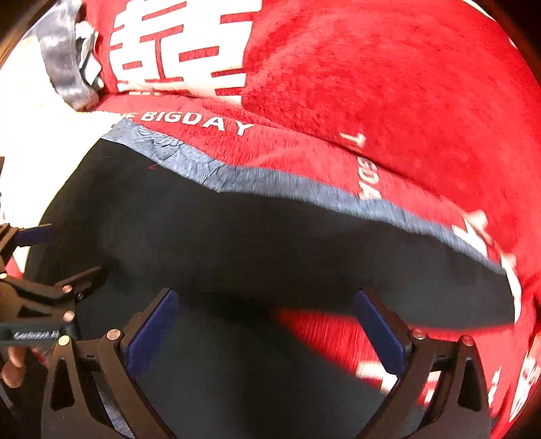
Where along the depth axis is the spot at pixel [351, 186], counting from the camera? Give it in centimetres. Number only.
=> 25.2
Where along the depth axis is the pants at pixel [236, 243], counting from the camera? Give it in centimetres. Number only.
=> 18.1
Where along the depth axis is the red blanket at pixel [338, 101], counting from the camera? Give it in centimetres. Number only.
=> 21.8
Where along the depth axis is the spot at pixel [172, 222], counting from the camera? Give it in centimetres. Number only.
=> 18.2
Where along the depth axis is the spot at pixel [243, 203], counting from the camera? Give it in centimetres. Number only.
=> 21.4
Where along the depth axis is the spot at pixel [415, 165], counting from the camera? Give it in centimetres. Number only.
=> 22.8
